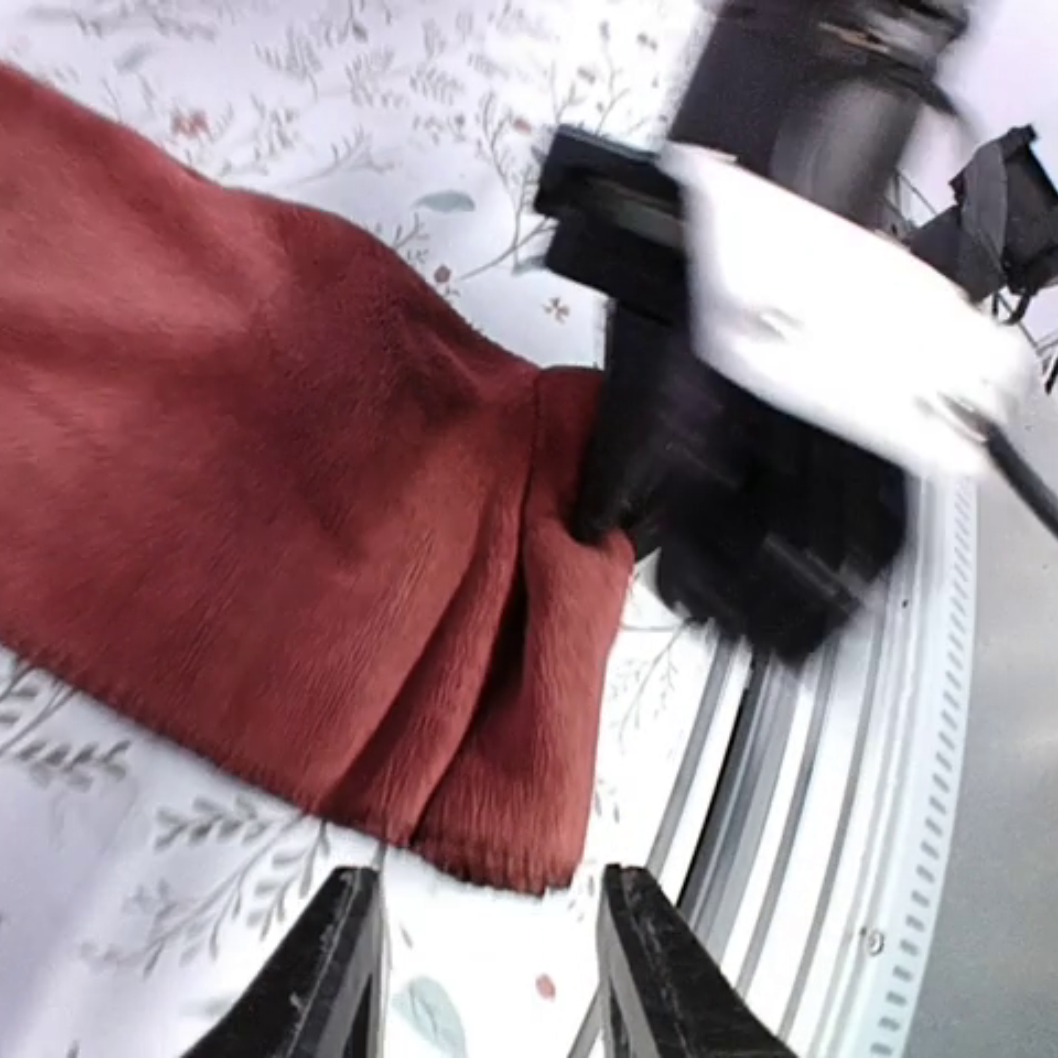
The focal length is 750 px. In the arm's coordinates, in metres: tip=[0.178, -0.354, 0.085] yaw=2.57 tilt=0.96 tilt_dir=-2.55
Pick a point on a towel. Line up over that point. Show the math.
Towel: pixel (146, 413)
Spot straight below the gripper: (322, 864)
Offset right in the image ≈ -0.054 m
Offset up in the image ≈ 0.101 m
Image right, in the arm's axes = (cos(yaw), sin(yaw)) = (cos(2.57), sin(2.57)) = (-0.841, 0.541)
Image up, in the arm's axes = (-sin(yaw), cos(yaw)) = (-0.541, -0.841)
Move = offset right × image right + offset up × image up = -0.054 × (-0.841, 0.541) + 0.101 × (-0.541, -0.841) = (-0.009, -0.114) m
Goal = tip + move = (0.178, -0.354) + (-0.009, -0.114) = (0.169, -0.468) m
Length of the move = √((-0.009)² + (-0.114)²) = 0.114 m
Lined up before the move (within 0.02 m)? 0.114 ≥ 0.02, so no
